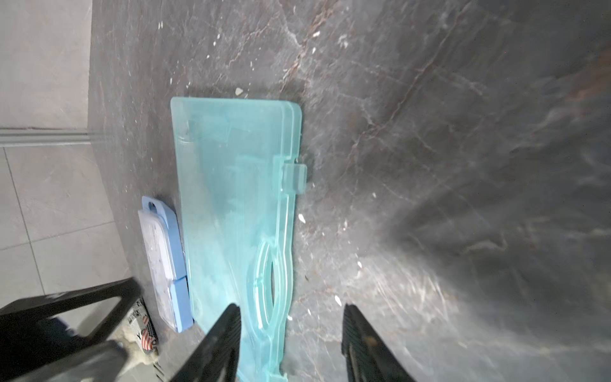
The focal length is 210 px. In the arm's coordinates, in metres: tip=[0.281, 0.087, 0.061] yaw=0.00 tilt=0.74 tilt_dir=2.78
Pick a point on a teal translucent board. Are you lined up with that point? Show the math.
Teal translucent board: pixel (236, 138)
Spot straight below the gripper: (349, 264)
Gap right in the picture: about -0.102 m
Gap up in the picture: about 0.070 m
Picture right, in the arm's axes = (cos(yaw), sin(yaw)) = (cos(0.00), sin(0.00)) = (1.000, 0.000)
Picture up, in the arm's axes = (-sin(yaw), cos(yaw)) = (0.000, 1.000)
Move = gap right * picture right + gap up * picture up = -0.102 * (1.000, 0.000) + 0.070 * (0.000, 1.000) = (-0.102, 0.070) m
New position = tip + move = (0.281, 0.087) + (-0.102, 0.070) = (0.179, 0.157) m
Length of the move = sqrt((-0.102)^2 + 0.070^2) = 0.124 m
Lined up (within 0.02 m)? 0.124 >= 0.02, so no
